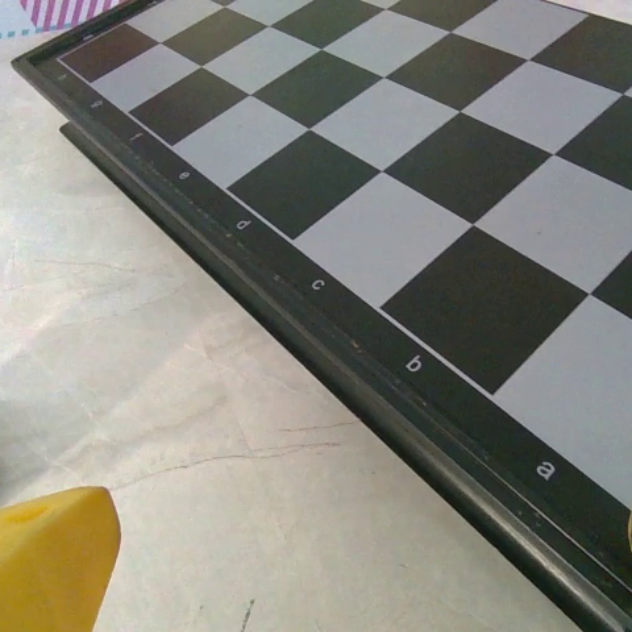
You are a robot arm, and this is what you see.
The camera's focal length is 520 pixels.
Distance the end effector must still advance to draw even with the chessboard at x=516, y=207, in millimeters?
89
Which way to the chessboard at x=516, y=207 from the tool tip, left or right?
right
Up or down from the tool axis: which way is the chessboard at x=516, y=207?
up
